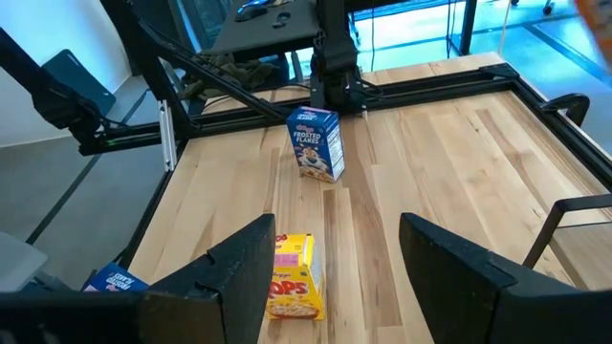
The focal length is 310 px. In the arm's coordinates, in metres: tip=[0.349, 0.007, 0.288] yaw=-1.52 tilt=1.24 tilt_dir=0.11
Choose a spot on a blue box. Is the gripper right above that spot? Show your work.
Blue box: pixel (113, 280)
Where the gripper would land: below the image
Offset right in the image ≈ -0.253 m
Offset up in the image ≈ 0.104 m
Image right, in the arm's axes = (cos(yaw), sin(yaw)) = (cos(-1.52), sin(-1.52)) = (0.051, -0.999)
Image up, in the arm's axes = (-sin(yaw), cos(yaw)) = (0.999, 0.051)
Move = offset right × image right + offset up × image up = -0.253 × (0.051, -0.999) + 0.104 × (0.999, 0.051) = (0.091, 0.258) m
Goal = tip + move = (0.349, 0.007) + (0.091, 0.258) = (0.440, 0.265) m
Distance to move = √(0.091² + 0.258²) = 0.274 m
Lined up (within 0.02 m)? 0.274 ≥ 0.02, so no
